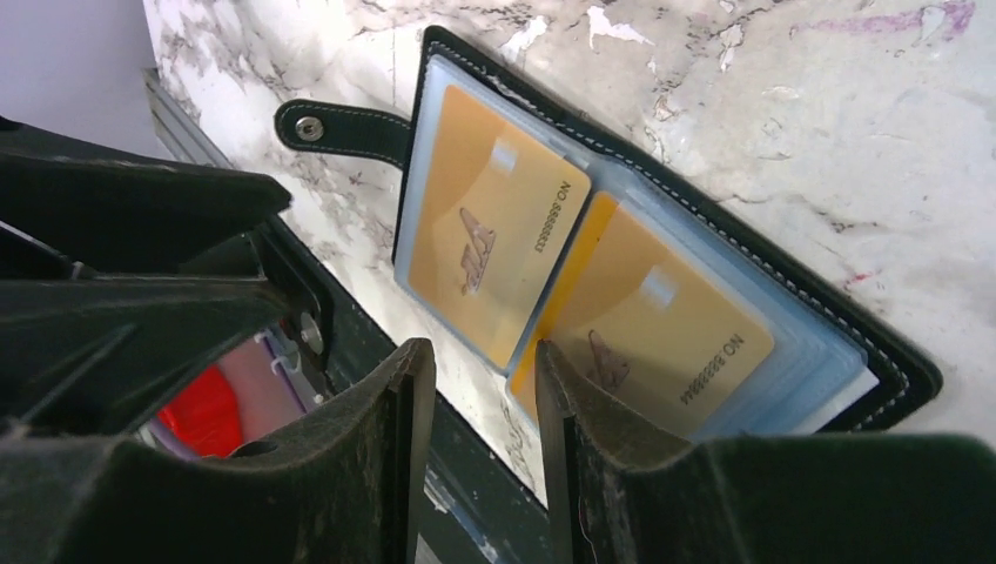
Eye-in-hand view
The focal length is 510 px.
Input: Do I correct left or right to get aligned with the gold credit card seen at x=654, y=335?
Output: Right.
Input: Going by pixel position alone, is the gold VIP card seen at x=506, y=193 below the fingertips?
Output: No.
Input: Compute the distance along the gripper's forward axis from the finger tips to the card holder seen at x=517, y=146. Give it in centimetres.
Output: 3.8 cm.
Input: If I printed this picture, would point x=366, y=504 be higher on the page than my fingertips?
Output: No.
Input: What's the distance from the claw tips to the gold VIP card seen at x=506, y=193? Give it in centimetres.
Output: 4.6 cm.
